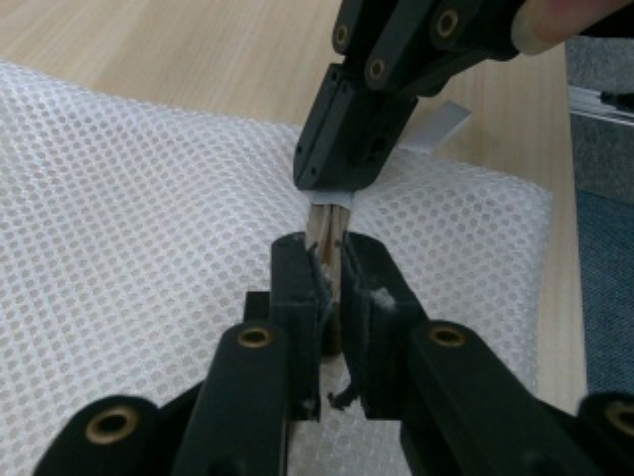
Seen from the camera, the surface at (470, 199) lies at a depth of 14.4 cm.
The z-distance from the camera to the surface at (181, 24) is 19.2 cm.
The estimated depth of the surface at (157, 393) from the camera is 11.4 cm.
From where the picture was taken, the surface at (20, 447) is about 10.6 cm away.
